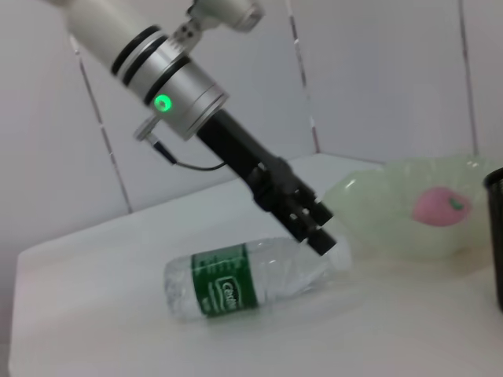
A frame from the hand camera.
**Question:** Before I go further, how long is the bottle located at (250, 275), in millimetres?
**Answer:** around 174 millimetres

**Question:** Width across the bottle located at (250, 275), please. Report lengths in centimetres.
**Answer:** Something like 6.0 centimetres.

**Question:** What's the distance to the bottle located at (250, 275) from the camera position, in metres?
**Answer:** Estimated at 0.432 metres.

